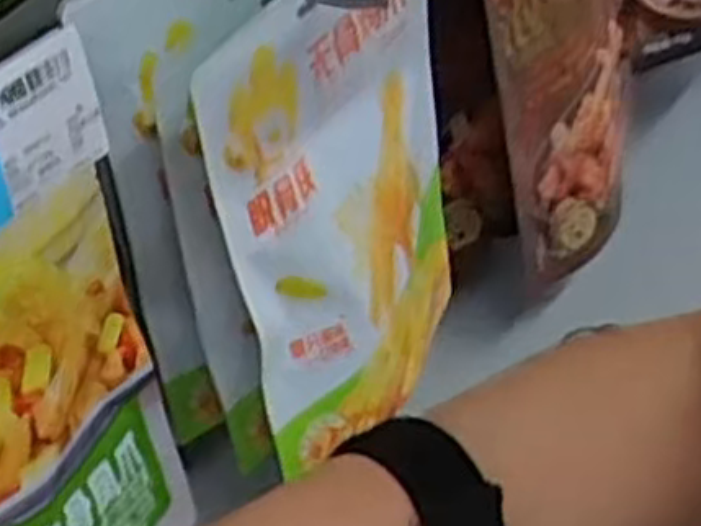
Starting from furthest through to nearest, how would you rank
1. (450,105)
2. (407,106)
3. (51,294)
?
(450,105) → (407,106) → (51,294)

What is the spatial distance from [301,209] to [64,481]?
5.81 inches

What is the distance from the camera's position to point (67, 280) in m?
0.439

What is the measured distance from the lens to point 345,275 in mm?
536

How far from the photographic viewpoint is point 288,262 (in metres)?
0.505

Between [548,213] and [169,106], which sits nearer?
[169,106]

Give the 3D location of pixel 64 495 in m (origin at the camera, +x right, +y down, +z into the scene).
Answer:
(-0.115, 0.094, 0.472)

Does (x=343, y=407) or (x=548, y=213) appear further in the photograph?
(x=548, y=213)

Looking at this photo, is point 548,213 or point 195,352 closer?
point 195,352

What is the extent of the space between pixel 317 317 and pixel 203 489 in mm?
211

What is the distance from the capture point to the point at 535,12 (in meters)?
0.587

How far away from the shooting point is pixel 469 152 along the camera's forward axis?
26.37 inches

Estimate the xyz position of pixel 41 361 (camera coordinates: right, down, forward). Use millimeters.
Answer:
(-116, 37, 439)

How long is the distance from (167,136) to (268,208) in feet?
0.168

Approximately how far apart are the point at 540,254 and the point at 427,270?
102mm

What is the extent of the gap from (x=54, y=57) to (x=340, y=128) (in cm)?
22.8

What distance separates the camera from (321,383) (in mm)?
553

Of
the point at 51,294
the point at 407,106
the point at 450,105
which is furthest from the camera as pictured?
the point at 450,105

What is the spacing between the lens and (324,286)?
0.526m

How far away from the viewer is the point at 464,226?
2.336ft

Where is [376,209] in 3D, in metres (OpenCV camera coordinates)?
(0.012, -0.025, 0.550)

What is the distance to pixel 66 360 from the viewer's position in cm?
44.9

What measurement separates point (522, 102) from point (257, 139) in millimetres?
211
